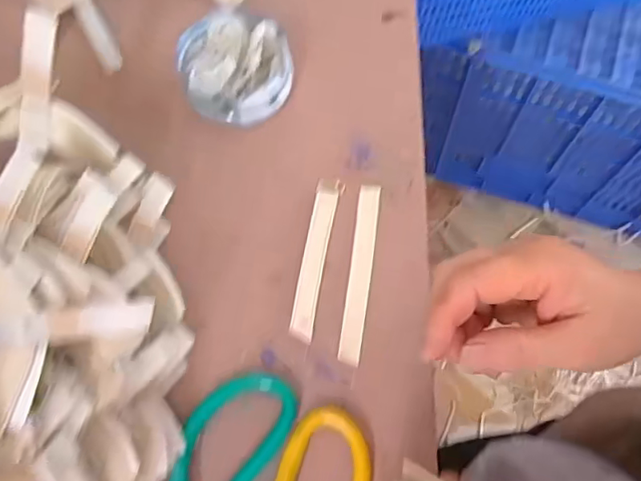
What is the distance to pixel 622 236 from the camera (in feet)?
3.468

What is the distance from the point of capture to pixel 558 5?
2.478ft

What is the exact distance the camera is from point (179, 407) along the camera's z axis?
31.2 centimetres

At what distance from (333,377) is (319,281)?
0.059 metres

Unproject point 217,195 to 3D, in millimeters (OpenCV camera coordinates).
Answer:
(-67, -29, 375)

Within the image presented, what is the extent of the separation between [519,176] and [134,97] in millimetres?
814

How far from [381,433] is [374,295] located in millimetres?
83

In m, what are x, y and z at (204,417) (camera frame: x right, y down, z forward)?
(-0.063, 0.097, 0.301)

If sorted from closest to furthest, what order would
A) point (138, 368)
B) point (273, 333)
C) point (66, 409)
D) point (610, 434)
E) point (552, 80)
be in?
point (66, 409)
point (138, 368)
point (273, 333)
point (610, 434)
point (552, 80)

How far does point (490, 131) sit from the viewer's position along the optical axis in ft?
3.105

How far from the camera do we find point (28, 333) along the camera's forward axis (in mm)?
242

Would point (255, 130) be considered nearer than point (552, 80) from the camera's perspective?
Yes

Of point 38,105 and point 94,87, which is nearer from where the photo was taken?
point 38,105

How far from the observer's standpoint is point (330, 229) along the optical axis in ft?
1.141

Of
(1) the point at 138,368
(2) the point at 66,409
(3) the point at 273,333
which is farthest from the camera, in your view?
(3) the point at 273,333

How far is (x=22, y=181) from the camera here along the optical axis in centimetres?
27.5

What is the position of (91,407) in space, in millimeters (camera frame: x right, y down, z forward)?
(-105, 77, 258)

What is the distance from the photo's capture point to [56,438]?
250 mm

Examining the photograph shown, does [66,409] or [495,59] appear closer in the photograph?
[66,409]

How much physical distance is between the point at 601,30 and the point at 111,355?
79.0cm

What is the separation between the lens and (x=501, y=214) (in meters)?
1.095

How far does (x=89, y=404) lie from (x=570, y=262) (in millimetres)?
235

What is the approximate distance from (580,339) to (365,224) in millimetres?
149
